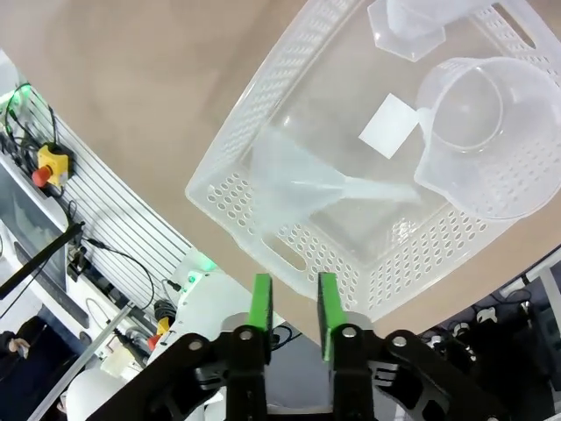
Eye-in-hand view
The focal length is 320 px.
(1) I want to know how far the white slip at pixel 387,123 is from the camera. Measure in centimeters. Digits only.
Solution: 26.6
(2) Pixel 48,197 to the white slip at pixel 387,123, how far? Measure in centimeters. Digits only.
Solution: 85.2
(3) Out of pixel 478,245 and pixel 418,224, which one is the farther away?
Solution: pixel 418,224
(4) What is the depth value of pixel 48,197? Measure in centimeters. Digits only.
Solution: 70.2
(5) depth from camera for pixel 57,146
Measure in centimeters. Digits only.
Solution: 60.8
